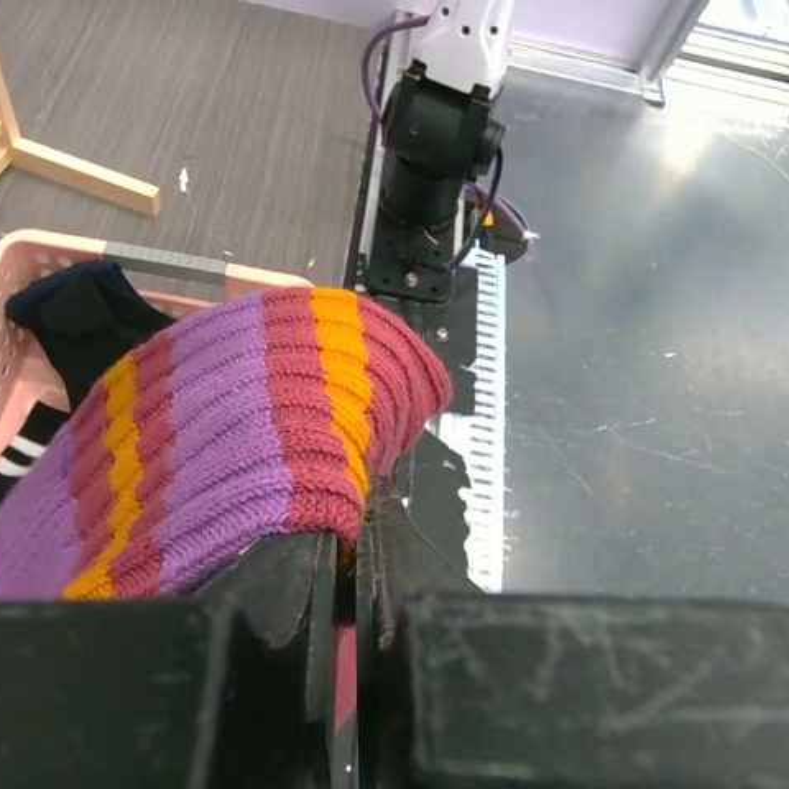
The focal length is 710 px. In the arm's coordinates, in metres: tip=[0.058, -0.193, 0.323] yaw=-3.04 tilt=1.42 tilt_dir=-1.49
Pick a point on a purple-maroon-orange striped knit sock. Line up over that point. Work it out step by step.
Purple-maroon-orange striped knit sock: at (122, 538)
Going straight down, the gripper lands at: (344, 483)
Gap right in the picture ≈ -0.040 m
Gap up in the picture ≈ -0.020 m
Picture right, in the arm's axes = (cos(yaw), sin(yaw)) = (cos(-3.04), sin(-3.04)) = (-0.995, -0.101)
Picture up, in the arm's axes = (-sin(yaw), cos(yaw)) = (0.101, -0.995)
Move = gap right × picture right + gap up × picture up = -0.040 × (-0.995, -0.101) + (-0.020) × (0.101, -0.995) = (0.038, 0.024) m
Target = tip + move = (0.058, -0.193) + (0.038, 0.024) = (0.096, -0.169) m
Distance to move = √(0.038² + 0.024²) = 0.045 m
Already lined up (within 0.02 m)? 0.045 ≥ 0.02, so no
